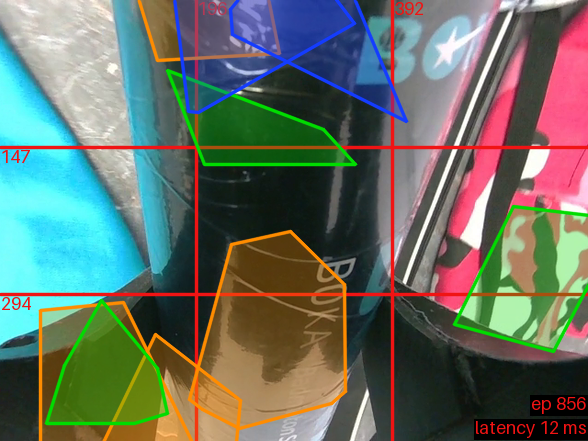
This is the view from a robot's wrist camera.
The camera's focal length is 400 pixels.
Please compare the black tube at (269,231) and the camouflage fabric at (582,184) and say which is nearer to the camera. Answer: The black tube
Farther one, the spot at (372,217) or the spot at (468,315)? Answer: The spot at (468,315)
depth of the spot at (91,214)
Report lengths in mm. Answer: About 217mm
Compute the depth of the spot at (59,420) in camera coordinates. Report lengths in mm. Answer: About 61mm
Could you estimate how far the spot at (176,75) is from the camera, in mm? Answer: About 60mm
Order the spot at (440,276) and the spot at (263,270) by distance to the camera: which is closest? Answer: The spot at (263,270)
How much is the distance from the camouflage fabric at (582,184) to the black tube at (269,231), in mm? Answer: About 327mm
